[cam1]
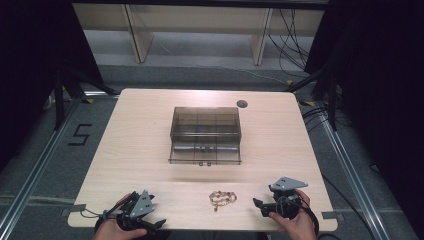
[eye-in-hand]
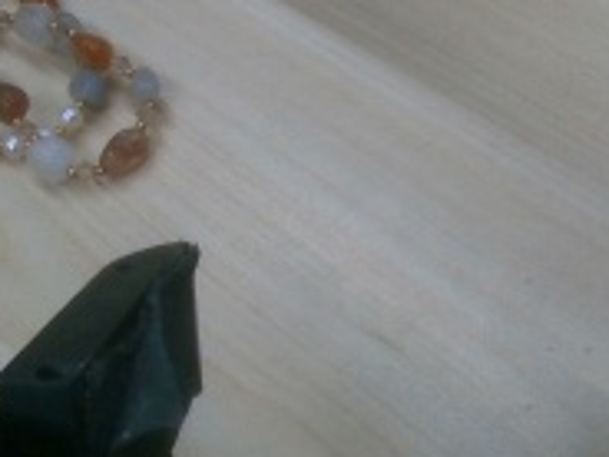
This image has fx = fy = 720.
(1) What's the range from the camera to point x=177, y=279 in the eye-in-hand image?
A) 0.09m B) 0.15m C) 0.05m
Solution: A
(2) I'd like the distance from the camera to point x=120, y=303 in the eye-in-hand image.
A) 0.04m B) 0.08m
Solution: B
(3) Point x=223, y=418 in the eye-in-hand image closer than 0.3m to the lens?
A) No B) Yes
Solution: B
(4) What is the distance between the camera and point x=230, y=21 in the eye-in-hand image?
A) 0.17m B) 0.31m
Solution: A
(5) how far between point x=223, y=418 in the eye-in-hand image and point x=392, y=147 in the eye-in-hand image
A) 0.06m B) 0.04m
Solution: A
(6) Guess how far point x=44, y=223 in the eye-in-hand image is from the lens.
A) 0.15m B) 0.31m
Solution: A
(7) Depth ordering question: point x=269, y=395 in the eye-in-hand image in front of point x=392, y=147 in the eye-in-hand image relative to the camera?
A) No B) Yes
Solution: B
